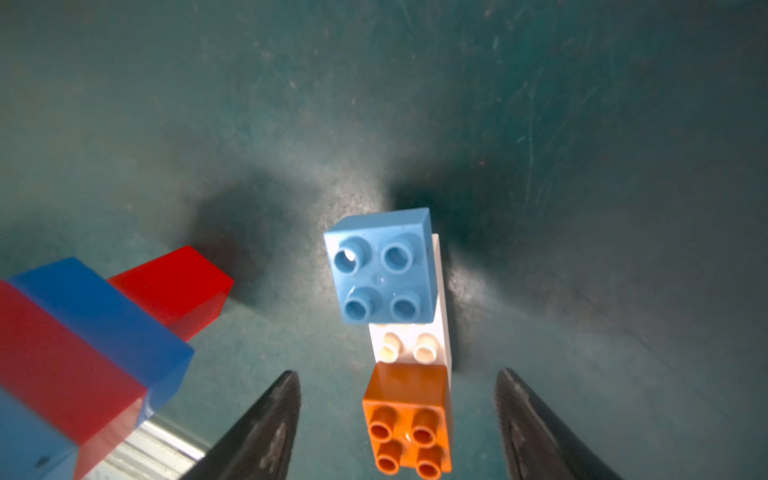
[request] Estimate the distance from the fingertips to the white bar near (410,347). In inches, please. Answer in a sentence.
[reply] The Euclidean distance from the gripper fingertips to the white bar near (410,347) is 0.8 inches.
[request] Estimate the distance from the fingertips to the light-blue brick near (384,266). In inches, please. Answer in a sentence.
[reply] The Euclidean distance from the gripper fingertips to the light-blue brick near (384,266) is 1.7 inches.
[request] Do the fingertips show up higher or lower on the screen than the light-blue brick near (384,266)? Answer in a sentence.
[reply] In the photo, the fingertips appear lower than the light-blue brick near (384,266).
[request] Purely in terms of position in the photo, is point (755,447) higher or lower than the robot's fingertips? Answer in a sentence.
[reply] Point (755,447) is lower in the photo.
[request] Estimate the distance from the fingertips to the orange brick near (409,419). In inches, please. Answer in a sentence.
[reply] The Euclidean distance from the gripper fingertips to the orange brick near (409,419) is 0.6 inches.
